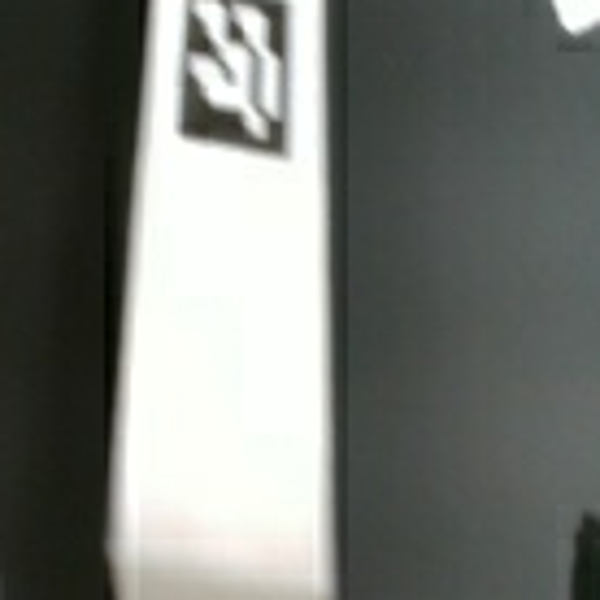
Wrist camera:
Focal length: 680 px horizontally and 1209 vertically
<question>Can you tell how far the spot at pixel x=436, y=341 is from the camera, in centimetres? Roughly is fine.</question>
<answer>14 centimetres</answer>
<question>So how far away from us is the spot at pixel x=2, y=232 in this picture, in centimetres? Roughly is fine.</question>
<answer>14 centimetres</answer>
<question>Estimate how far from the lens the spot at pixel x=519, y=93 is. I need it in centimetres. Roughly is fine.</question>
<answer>16 centimetres</answer>
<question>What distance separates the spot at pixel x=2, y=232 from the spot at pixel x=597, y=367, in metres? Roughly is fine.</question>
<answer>0.12 metres</answer>
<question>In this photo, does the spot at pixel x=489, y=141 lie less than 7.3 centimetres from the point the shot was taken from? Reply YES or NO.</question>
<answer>NO</answer>
